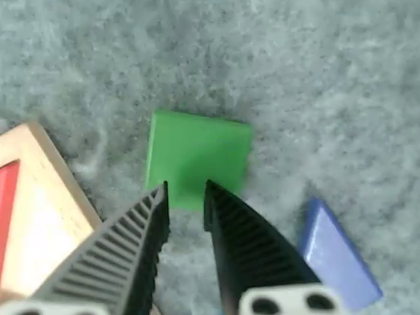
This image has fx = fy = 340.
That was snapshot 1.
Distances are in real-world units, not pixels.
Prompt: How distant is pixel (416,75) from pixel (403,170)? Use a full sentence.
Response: The segment joining pixel (403,170) and pixel (416,75) has a length of 0.035 meters.

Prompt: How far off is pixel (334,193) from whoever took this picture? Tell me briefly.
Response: The scene depth at pixel (334,193) is 0.131 meters.

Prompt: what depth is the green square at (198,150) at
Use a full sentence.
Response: The distance from the camera to the green square at (198,150) is 0.119 meters.

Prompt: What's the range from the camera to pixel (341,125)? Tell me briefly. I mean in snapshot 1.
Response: The range from the camera to pixel (341,125) is 0.124 meters.

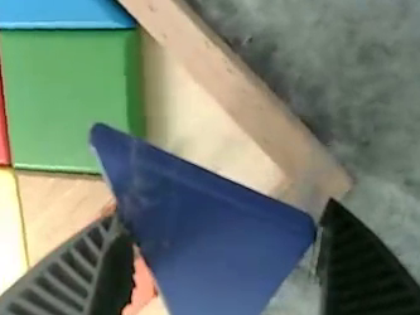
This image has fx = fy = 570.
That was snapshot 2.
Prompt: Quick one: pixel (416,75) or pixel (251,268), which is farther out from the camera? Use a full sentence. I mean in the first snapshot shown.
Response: Measured from the camera, the farther of pixel (251,268) and pixel (416,75) is pixel (416,75).

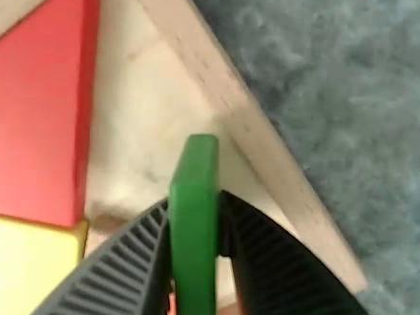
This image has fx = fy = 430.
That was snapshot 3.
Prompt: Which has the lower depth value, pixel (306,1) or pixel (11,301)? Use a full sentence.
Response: The nearer to the camera, of pixel (306,1) and pixel (11,301), is pixel (306,1).

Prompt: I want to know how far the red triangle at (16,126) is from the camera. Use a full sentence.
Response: The red triangle at (16,126) is at a depth of 0.115 meters.

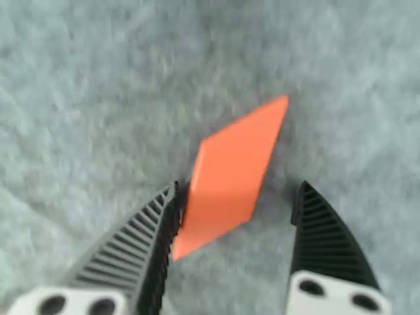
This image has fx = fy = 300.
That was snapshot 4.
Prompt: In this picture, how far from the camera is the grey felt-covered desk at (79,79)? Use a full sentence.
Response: The grey felt-covered desk at (79,79) lies at roughly 0.114 meters from the camera.

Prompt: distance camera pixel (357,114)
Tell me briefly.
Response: Pixel (357,114) appears at a camera distance of 0.118 meters.

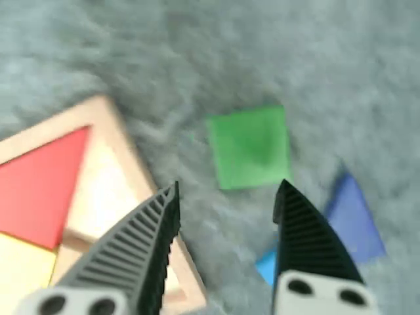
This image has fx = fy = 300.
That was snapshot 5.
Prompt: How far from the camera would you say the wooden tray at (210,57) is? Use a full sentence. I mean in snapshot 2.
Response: Looking through the camera, the wooden tray at (210,57) is about 0.129 meters away.

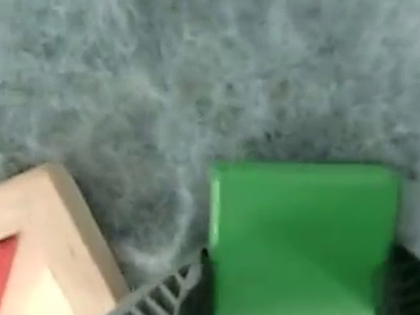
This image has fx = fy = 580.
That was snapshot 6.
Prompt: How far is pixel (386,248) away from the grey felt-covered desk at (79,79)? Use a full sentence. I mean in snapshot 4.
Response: The vector from pixel (386,248) to the grey felt-covered desk at (79,79) has a length of 0.145 meters.

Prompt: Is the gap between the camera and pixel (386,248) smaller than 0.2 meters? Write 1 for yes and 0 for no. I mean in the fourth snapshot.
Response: 1

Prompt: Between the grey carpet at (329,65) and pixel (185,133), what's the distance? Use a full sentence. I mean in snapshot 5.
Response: The real-world distance between the grey carpet at (329,65) and pixel (185,133) is approximately 0.074 meters.

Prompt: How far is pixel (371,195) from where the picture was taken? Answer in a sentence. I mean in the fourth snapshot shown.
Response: The distance from the camera to pixel (371,195) comes out to 0.124 meters.

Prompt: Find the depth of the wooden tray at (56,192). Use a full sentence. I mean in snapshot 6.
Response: The distance from the camera to the wooden tray at (56,192) is 0.114 meters.

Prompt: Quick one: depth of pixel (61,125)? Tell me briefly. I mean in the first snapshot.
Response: Pixel (61,125) is at a depth of 0.127 meters.

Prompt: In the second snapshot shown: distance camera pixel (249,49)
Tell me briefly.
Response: The scene depth at pixel (249,49) is 0.134 meters.

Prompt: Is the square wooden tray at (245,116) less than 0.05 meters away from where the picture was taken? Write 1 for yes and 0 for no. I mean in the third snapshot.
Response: 0

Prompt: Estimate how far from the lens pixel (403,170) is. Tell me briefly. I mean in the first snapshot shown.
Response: Pixel (403,170) appears at a camera distance of 0.127 meters.

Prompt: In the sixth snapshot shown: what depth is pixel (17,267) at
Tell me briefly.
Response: Pixel (17,267) sits 0.123 meters from the camera.

